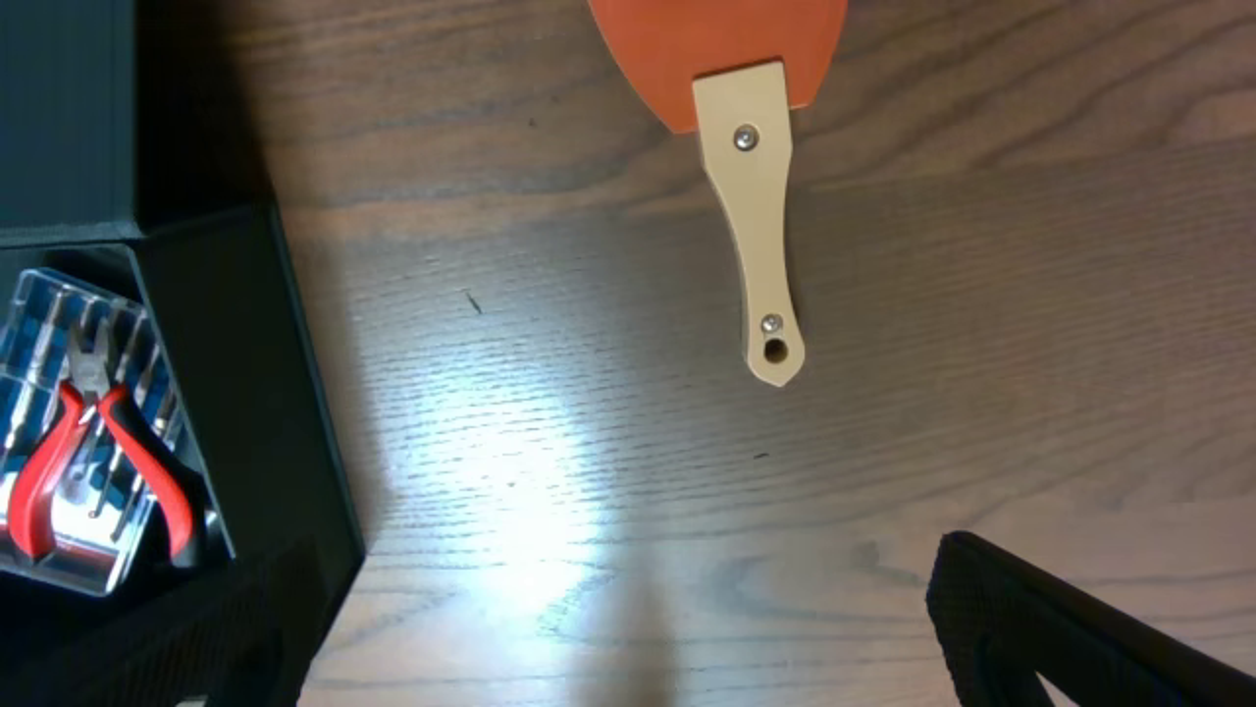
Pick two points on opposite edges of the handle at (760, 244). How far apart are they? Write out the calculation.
True size ≈ 12.7 cm
Edge pixels: (737, 70), (779, 386)
Size in pixels = √((779 − 737)² + (386 − 70)²) = 319 px
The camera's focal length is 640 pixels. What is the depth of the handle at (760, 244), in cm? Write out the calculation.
Depth = focal length × true size / size in pixels = 640 × 12.7 / 319 = 25.5 cm
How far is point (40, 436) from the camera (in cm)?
26.4
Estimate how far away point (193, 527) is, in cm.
26.3
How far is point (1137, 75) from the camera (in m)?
0.247
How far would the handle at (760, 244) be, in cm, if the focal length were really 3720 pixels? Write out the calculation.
Depth = focal length × true size / size in pixels = 3720 × 12.7 / 319 = 148.1 cm
